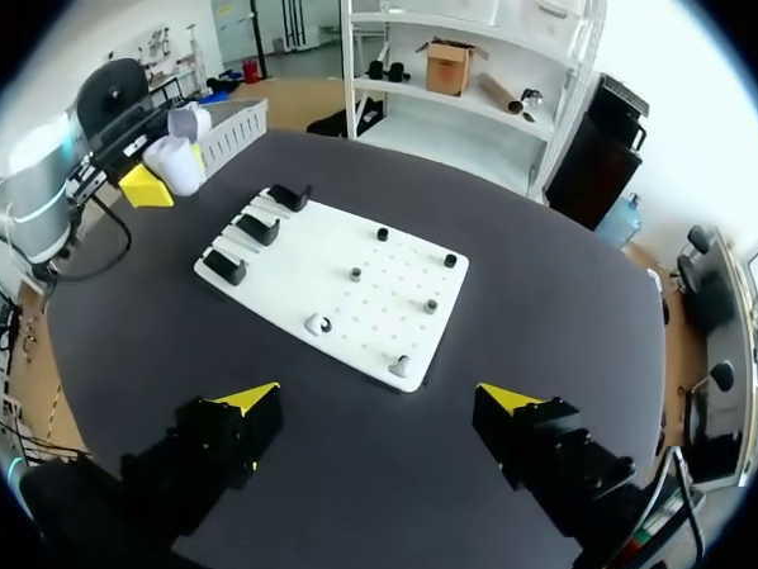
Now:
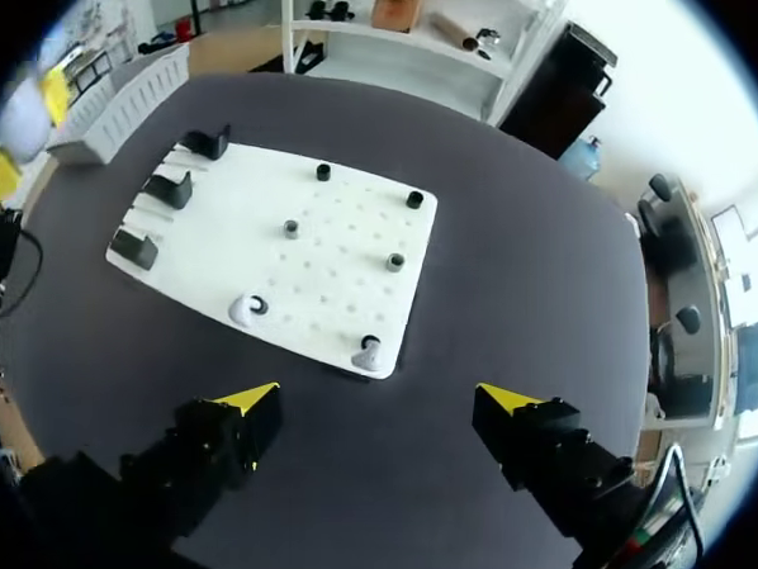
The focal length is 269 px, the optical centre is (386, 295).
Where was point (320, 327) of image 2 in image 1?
[368, 347]
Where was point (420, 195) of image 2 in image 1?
[454, 258]
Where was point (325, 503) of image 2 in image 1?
[345, 488]
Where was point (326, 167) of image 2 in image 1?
[385, 231]
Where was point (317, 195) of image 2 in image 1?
[376, 251]
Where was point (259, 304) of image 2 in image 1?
[326, 323]
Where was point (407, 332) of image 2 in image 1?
[435, 358]
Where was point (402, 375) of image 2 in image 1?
[427, 391]
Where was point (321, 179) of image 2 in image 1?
[380, 239]
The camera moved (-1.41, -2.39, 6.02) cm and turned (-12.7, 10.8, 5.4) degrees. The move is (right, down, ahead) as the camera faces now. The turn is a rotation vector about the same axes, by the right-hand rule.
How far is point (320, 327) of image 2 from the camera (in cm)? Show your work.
Match in image 1: (368, 347)
Lens distortion: small
With the camera's turn undone = (368, 347) rotated by (12.7, -10.8, -5.4) degrees = (319, 291)
Shift in y = 291 - 327 = -36 px
Pixels from centre = 291 - 295 = -4 px
Depth = (focal length * move down - pixels from centre * move ahead) / shift = (269 * (-2.39) - (-4) * 6.02) / (-36) = (-642.91 - (-24.08)) / (-36) = -618.83 / (-36) = 17.2 cm
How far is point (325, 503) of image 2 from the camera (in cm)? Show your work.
Match in image 1: (345, 488)
Lens distortion: too large to triangulate
Estimated depth: about 14.3 cm
